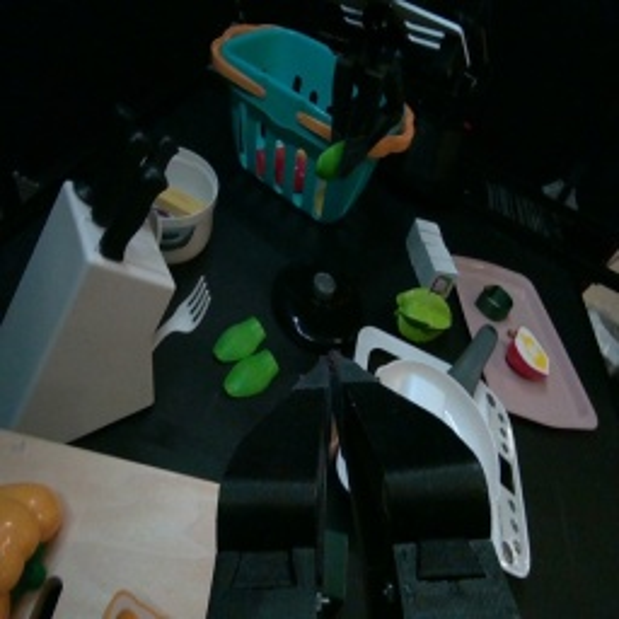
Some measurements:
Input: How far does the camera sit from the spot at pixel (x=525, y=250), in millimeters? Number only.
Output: 676
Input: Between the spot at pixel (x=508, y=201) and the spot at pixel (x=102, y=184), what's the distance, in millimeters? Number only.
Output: 751
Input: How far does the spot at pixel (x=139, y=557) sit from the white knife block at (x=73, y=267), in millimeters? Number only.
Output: 144
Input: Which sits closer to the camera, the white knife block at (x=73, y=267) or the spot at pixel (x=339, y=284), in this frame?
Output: white knife block at (x=73, y=267)
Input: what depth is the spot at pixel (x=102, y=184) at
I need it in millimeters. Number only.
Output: 253
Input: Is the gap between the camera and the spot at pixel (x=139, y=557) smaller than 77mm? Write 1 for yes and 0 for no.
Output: 0
